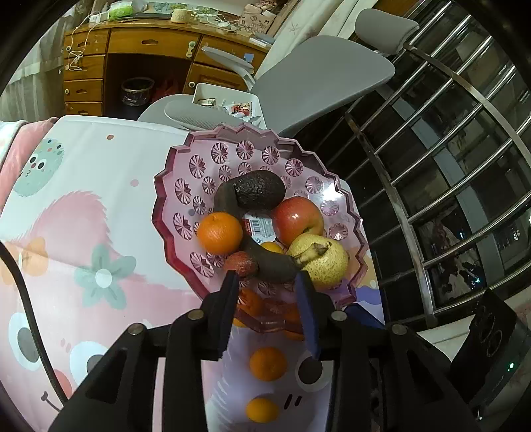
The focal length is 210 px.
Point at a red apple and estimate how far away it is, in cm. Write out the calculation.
Position in the image: (295, 216)
Opposite edges: (273, 227), (320, 211)
Apparent size = √((320 - 273)² + (227 - 211)²) = 50 px
True size ≈ 6.3 cm
Distance = focal length × true size / apparent size = 210 × 6.3 / 50 = 26.5 cm
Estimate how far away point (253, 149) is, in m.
0.291
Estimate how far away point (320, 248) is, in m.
0.179
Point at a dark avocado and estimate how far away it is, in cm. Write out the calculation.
Position in the image: (261, 189)
Opposite edges: (251, 172), (266, 209)
Apparent size = √((266 - 251)² + (209 - 172)²) = 40 px
True size ≈ 5.2 cm
Distance = focal length × true size / apparent size = 210 × 5.2 / 40 = 27.3 cm
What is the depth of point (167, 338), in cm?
6.9
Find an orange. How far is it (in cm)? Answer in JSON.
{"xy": [220, 233], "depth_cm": 18.6}
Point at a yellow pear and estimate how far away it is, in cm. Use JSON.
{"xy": [327, 270], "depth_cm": 18.8}
